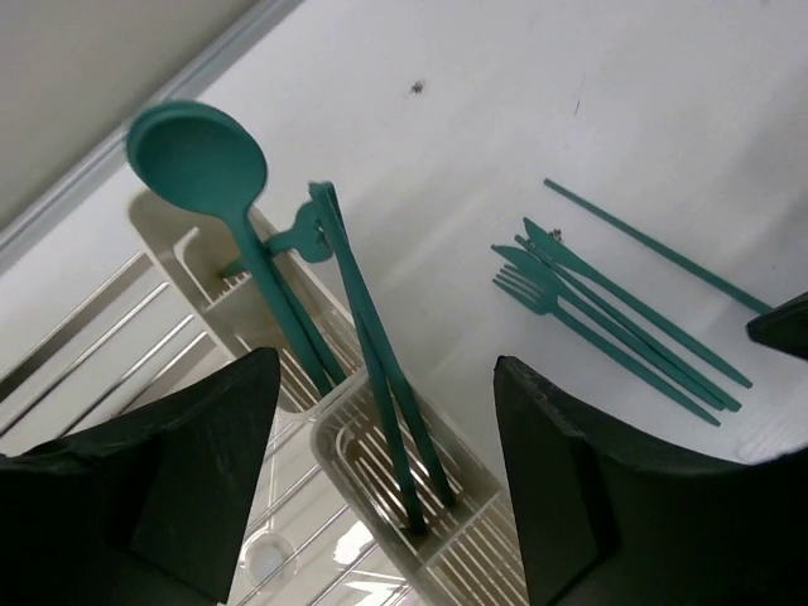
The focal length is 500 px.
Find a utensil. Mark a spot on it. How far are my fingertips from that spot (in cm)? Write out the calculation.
Where the fingertips would meet: pixel (383, 363), depth ≈ 14.9 cm
Utensil: pixel (562, 255), depth ≈ 36.4 cm
Ahead = object depth - fingertip depth = 36.4 - 14.9 = 21.5 cm
Right of the fingertips ≈ 12.2 cm
Down from the fingertips ≈ -5.5 cm
Distance = √(ahead² + right² + down²) = √(21.5² + 12.2² + (-5.5)²) = 25.3 cm
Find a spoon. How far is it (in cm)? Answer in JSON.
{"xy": [195, 157], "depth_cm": 16.4}
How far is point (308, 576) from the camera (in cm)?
32.9
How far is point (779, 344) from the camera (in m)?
0.247
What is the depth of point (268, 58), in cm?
44.1
